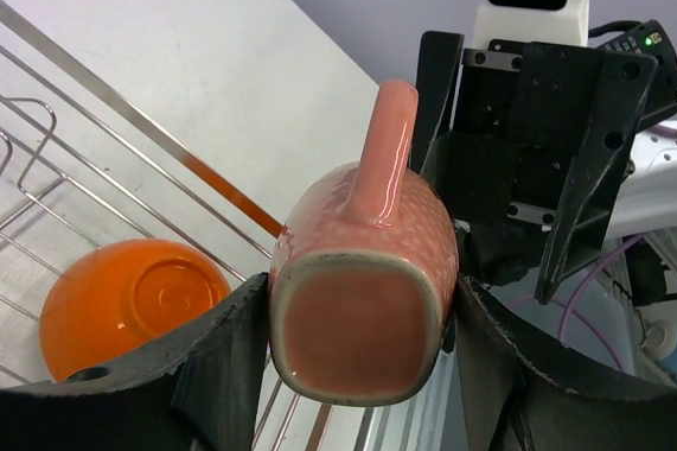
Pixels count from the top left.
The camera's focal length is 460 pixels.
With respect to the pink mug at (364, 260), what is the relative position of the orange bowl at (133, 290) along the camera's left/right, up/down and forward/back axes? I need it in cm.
left 13.9 cm, down 2.7 cm, forward 14.8 cm
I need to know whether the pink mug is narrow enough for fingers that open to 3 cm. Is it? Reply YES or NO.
NO
